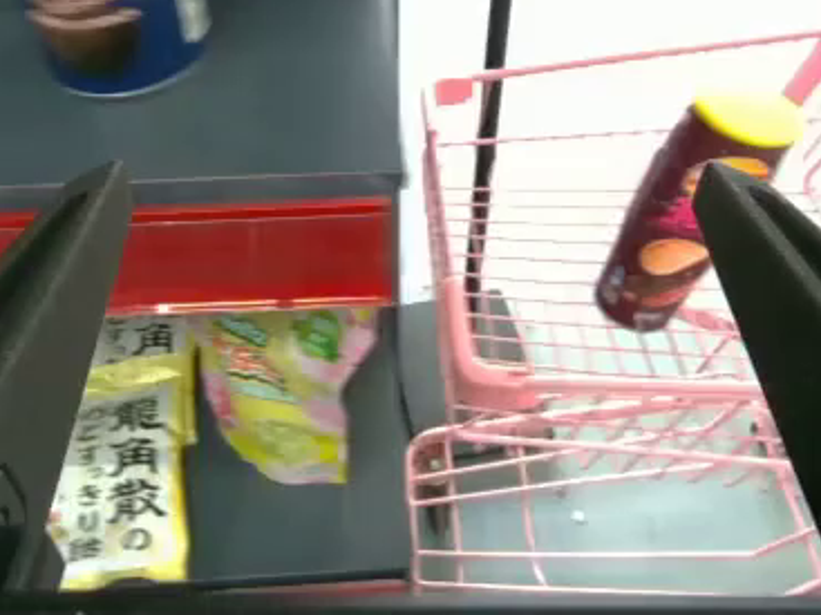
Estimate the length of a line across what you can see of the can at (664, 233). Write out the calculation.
True span: about 18.1 cm
Edges: (607, 316), (762, 94)
Apparent span = sqrt((762 - 607)^2 + (316 - 94)^2) = 271 px
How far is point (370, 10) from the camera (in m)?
0.30
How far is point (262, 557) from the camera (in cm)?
50.5
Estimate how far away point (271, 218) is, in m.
0.25
